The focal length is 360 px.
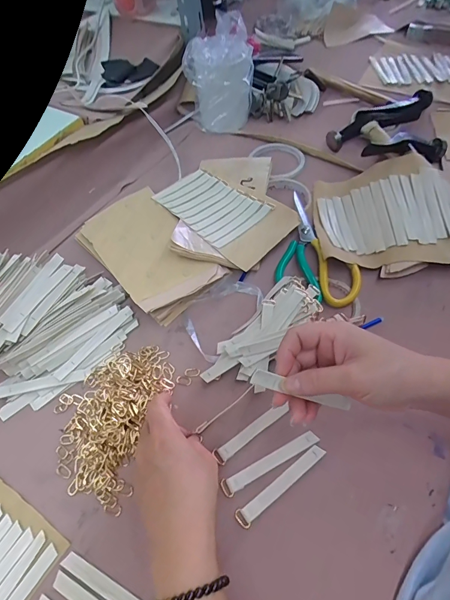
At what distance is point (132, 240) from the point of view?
50.6 cm

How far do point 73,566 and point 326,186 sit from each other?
55.8cm

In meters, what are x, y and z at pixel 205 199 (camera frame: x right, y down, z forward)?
(-0.029, -0.152, 0.540)

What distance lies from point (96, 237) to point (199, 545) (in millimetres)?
407

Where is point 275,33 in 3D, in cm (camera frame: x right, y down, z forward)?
(11.6, -61.6, 83.2)

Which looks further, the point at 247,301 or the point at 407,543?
the point at 247,301

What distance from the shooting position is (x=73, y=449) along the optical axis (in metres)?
0.376

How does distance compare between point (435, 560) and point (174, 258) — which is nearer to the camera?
point (435, 560)

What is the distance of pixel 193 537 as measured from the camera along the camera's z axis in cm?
25.3

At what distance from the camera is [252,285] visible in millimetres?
462

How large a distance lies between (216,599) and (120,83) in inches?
31.90

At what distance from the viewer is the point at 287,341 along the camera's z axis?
0.304 meters

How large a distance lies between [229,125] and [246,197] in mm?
203

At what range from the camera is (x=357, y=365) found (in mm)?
274

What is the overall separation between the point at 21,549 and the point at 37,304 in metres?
0.251

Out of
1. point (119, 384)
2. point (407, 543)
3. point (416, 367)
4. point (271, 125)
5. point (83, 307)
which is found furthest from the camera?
point (271, 125)

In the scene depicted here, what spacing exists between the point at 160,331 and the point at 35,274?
0.559 feet

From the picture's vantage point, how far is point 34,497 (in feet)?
1.165

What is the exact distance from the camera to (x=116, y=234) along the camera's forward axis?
0.514 m

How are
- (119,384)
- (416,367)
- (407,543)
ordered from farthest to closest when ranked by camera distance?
(119,384) → (407,543) → (416,367)

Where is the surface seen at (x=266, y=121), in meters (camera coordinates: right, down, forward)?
(0.075, -0.327, 0.660)

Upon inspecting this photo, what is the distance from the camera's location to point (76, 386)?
0.413 metres

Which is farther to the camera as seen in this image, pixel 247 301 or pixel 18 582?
pixel 247 301
